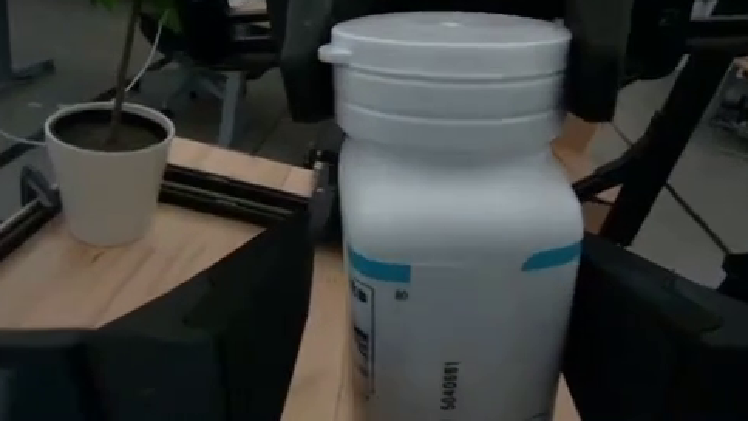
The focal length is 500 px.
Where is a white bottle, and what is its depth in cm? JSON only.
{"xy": [459, 203], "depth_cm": 7.7}
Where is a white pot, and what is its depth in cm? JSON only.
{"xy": [108, 180], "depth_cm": 55.2}
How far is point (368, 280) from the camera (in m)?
0.079
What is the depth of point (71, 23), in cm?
362.5
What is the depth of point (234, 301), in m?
0.065
